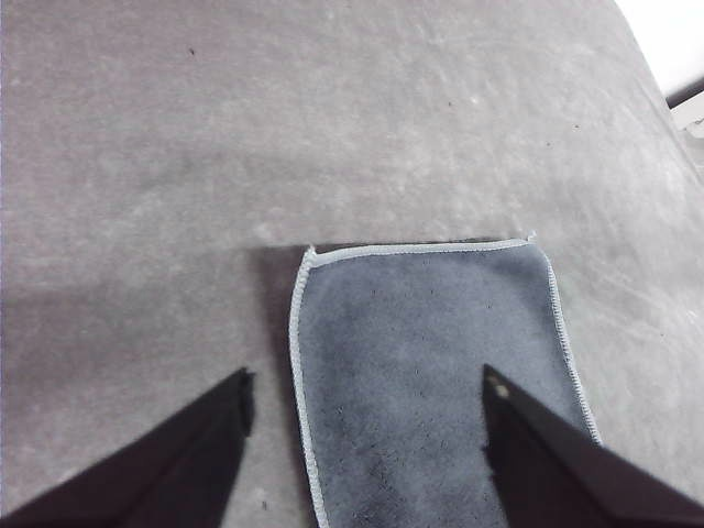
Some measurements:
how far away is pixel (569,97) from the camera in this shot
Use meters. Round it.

About 0.61 m.

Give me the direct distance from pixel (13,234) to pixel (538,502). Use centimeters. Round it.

About 22 cm.

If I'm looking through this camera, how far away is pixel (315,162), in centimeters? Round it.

About 32 cm.

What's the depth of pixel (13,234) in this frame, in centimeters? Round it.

About 21 cm.

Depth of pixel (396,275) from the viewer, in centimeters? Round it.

About 33 cm.

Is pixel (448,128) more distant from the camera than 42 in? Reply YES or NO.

NO.

